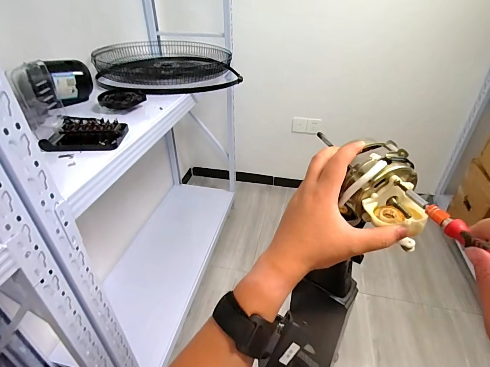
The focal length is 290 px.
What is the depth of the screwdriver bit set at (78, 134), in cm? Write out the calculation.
Opposite edges: (39, 140), (124, 138)
Actual size ≈ 19.6 cm
Apparent size = √((124 − 39)² + (140 − 138)²) = 85 px
Distance = focal length × actual size ÷ apparent size = 290 × 19.6 ÷ 85 = 66.9 cm
